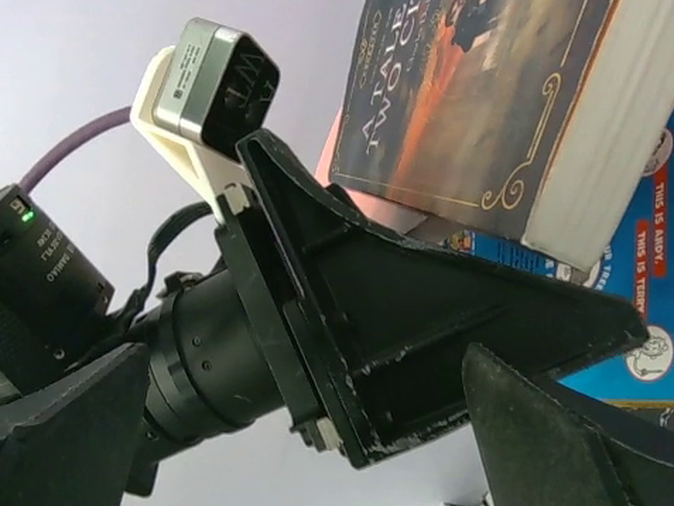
Which sits in front relative to the camera, pixel <67, 243> or pixel <557, 68>? pixel <557, 68>
Which sits in front relative to the camera, pixel <556, 194> or pixel <262, 225>? pixel <556, 194>
which of pixel <608, 211> and pixel <147, 465> does the camera see from farther away pixel <147, 465>
